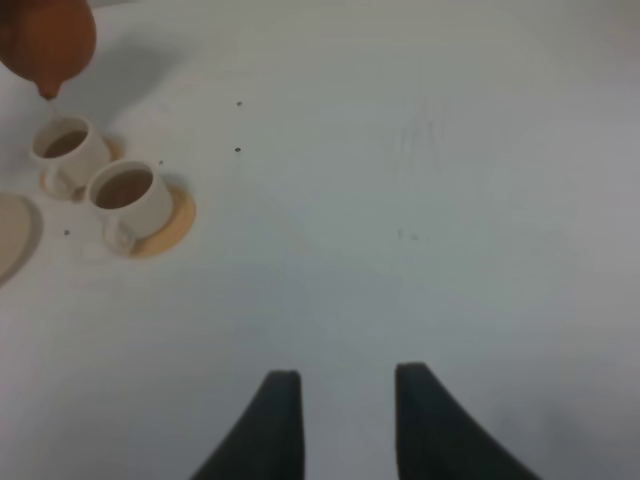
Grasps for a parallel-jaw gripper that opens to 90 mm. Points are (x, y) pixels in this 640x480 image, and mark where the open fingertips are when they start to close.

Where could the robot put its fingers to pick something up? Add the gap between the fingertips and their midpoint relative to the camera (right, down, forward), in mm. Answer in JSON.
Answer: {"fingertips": [[91, 235], [182, 188]], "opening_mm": 78, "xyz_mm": [-142, -26, 478]}

